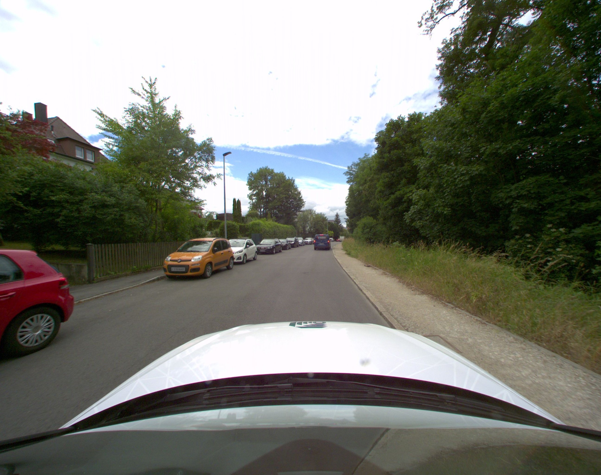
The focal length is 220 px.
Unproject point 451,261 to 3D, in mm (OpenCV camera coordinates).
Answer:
(3562, 616, 5474)

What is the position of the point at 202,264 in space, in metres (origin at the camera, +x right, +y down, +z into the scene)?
(-3.79, 1.03, 8.35)

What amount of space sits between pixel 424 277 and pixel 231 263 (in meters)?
8.43

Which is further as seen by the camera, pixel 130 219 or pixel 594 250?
pixel 130 219

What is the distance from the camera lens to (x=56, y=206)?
845cm

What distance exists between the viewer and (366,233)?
2235 cm

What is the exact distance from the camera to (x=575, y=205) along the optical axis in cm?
670

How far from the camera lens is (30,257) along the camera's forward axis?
10.7 feet

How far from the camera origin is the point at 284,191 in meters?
47.7

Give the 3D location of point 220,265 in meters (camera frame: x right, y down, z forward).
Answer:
(-3.67, 1.28, 9.81)

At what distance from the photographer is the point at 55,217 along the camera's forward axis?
8.44 metres

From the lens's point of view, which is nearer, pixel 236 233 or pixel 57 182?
pixel 57 182

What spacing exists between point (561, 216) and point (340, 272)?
7.27 m

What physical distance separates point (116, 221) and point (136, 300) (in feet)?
18.6

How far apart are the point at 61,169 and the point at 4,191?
3.01m

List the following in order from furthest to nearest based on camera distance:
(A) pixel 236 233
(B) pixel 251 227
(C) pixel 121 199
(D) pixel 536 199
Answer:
(B) pixel 251 227 > (A) pixel 236 233 > (C) pixel 121 199 > (D) pixel 536 199

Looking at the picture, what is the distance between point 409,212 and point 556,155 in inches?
218

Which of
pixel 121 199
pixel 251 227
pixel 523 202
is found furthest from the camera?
pixel 251 227

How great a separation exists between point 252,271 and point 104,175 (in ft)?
24.2

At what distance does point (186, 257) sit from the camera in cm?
820

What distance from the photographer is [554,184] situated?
22.9 ft

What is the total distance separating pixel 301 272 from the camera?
9709 millimetres

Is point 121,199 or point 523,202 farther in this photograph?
point 121,199
